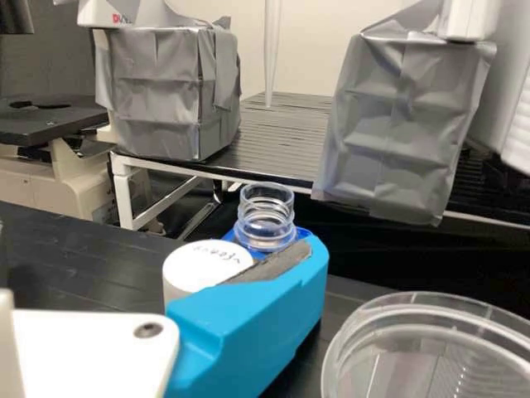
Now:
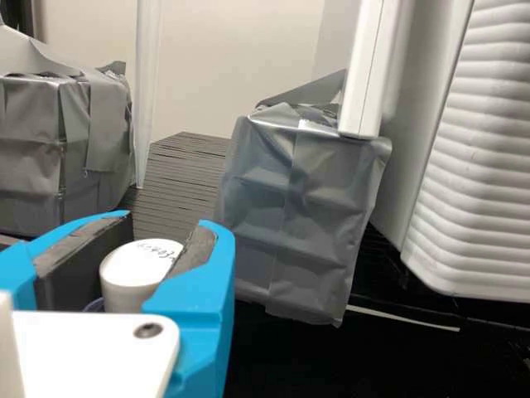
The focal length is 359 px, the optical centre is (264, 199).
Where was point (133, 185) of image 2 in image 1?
[238, 127]
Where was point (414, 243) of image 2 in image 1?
[515, 140]
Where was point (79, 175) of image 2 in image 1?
[210, 109]
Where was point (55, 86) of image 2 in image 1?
[196, 32]
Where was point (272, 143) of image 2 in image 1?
[382, 56]
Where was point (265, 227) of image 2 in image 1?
[373, 135]
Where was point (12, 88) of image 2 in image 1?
[161, 36]
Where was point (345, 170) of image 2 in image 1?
[451, 74]
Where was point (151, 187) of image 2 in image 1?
[251, 131]
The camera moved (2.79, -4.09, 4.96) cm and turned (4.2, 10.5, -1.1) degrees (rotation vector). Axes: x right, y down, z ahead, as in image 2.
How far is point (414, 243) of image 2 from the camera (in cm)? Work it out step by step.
Match in image 1: (515, 140)
Lens distortion: small
Without the rotation = (515, 140) rotated by (-4.2, -10.5, 1.1) degrees = (426, 175)
Parallax in y = 175 - 243 = -68 px
Pixels from centre = 175 - 199 = -24 px
Depth = (focal length * move down - pixels from centre * move ahead) / parallax = (359 * (-4.09) - (-24) * 4.96) / (-68) = (-1468.31 - (-119.04)) / (-68) = -1349.27 / (-68) = 19.8 cm
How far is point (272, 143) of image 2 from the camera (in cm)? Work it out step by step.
Match in image 1: (382, 56)
Lens distortion: small
Without the rotation = (382, 56) rotated by (-4.2, -10.5, 1.1) degrees = (313, 92)
Parallax in y = 92 - 143 = -51 px
Pixels from centre = 92 - 199 = -107 px
Depth = (focal length * move down - pixels from centre * move ahead) / parallax = (359 * (-4.09) - (-107) * 4.96) / (-51) = (-1468.31 - (-530.72)) / (-51) = -937.59 / (-51) = 18.4 cm
